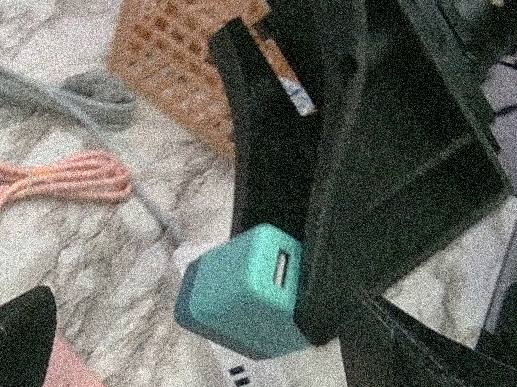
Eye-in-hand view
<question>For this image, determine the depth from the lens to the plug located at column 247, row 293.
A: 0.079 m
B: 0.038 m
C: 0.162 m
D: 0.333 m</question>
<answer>C</answer>
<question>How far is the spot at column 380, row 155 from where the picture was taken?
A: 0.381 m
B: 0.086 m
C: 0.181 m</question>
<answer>C</answer>
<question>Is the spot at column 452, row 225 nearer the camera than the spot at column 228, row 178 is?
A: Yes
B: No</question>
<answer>A</answer>
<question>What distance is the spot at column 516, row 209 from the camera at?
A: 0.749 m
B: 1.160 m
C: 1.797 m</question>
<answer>A</answer>
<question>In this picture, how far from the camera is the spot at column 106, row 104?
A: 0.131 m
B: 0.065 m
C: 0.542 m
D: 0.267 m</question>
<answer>C</answer>
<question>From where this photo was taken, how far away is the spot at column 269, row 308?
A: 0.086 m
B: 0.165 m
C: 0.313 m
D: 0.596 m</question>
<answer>B</answer>
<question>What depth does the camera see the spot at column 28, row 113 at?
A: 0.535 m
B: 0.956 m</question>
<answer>A</answer>
